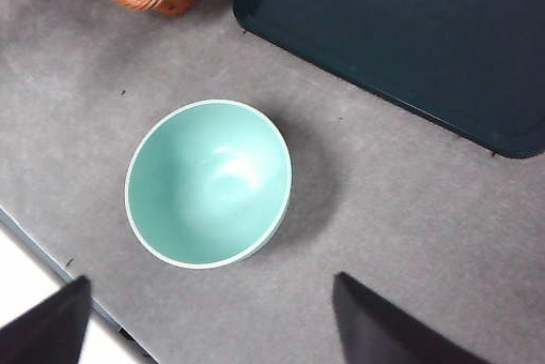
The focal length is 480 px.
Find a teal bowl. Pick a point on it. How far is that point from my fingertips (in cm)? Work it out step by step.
Where the fingertips would meet: pixel (215, 290), depth ≈ 12.3 cm
Teal bowl: pixel (208, 181), depth ≈ 37.7 cm
Forward = object depth - fingertip depth = 37.7 - 12.3 = 25.4 cm
Right of the fingertips ≈ -0.3 cm
Down from the fingertips ≈ -2.4 cm
Distance = √(forward² + right² + down²) = √(25.4² + (-0.3)² + (-2.4)²) = 25.5 cm
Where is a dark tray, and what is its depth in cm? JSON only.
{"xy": [422, 10], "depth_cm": 36.5}
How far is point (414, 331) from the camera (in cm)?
9.0
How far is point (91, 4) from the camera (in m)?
0.491
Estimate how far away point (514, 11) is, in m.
0.341
